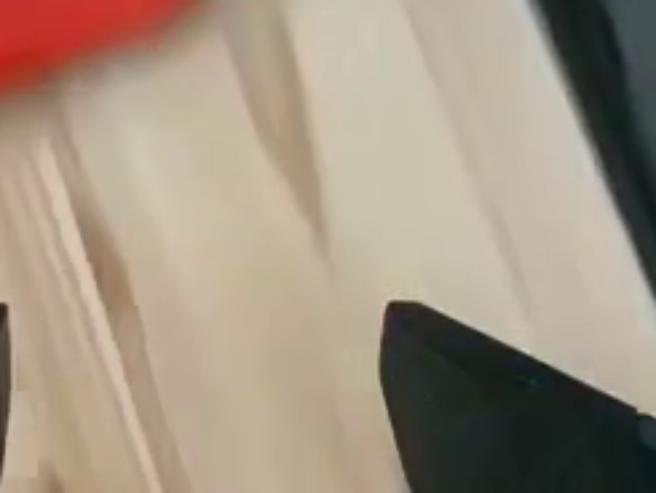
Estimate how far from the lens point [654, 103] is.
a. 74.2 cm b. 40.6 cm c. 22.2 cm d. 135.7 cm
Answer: b
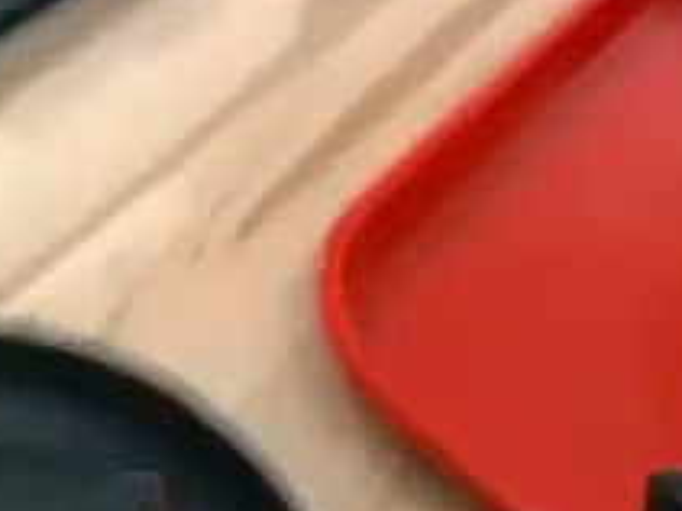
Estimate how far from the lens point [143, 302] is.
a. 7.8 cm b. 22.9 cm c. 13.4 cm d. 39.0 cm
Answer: d
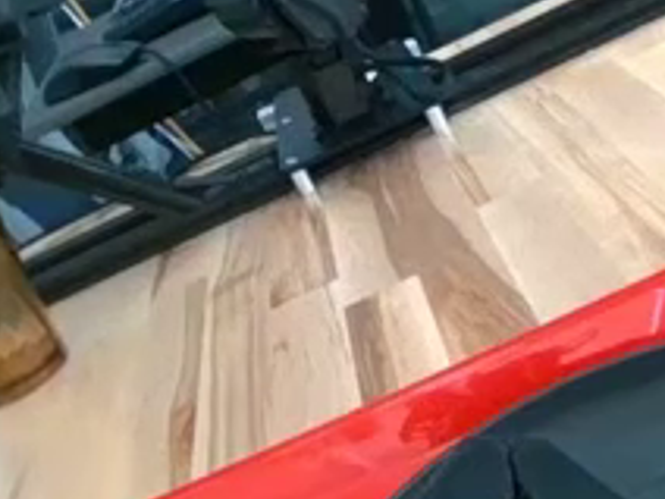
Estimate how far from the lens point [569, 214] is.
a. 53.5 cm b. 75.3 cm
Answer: a
